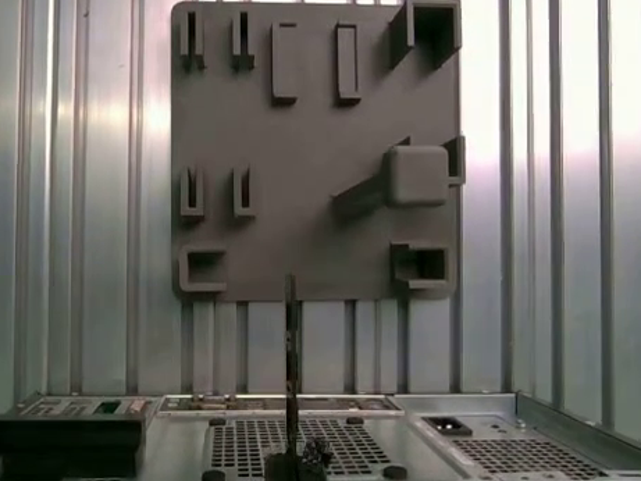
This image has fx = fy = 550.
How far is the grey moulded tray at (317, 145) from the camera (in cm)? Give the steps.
True size ≈ 21.5 cm
Opposite edges: (316, 5), (318, 300)
Size in pixels = √((318 - 316)² + (300 - 5)²) = 295 px
Distance = focal length · true size / size in pixels = 550 · 21.5 / 295 = 40.1 cm
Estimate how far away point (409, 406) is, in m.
0.394
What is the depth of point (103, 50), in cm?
39.7
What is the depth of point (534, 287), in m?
0.411
